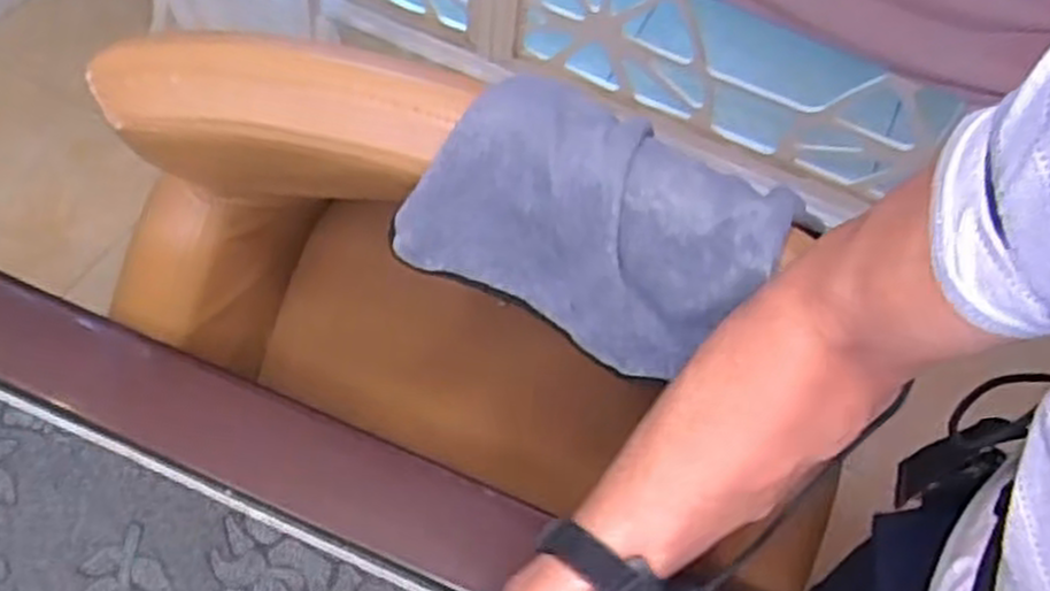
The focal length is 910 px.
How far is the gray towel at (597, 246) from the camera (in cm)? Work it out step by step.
Edge pixels: (451, 133), (757, 290)
True span ≈ 21.8 cm
Span in the image = sqrt((757 - 451)^2 + (290 - 133)^2) = 344 px
Distance = focal length * true span / span in the image = 910 * 21.8 / 344 = 57.7 cm
